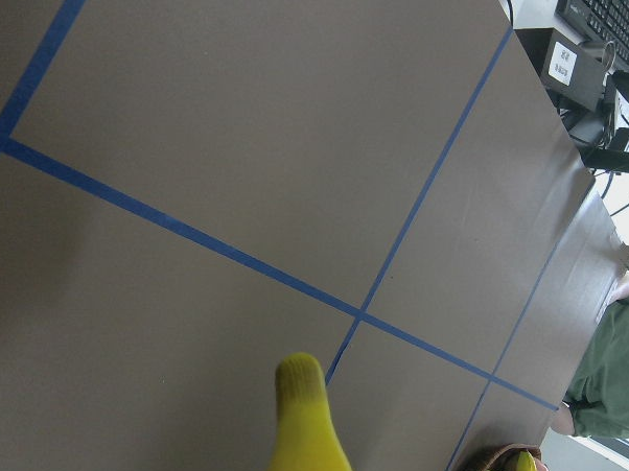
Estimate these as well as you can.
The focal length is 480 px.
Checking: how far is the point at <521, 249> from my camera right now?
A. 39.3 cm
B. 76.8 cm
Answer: B. 76.8 cm
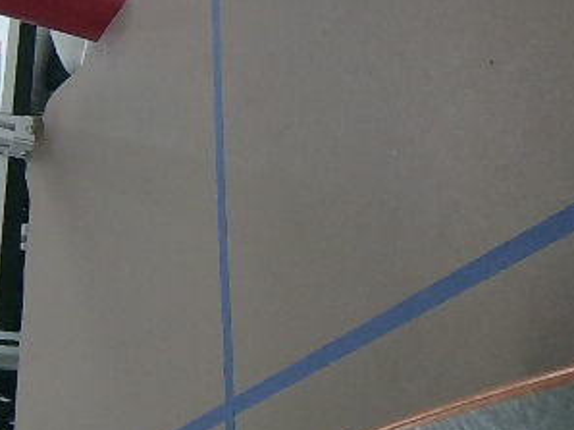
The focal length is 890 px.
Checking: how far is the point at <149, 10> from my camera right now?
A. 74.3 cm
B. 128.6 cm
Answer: A. 74.3 cm
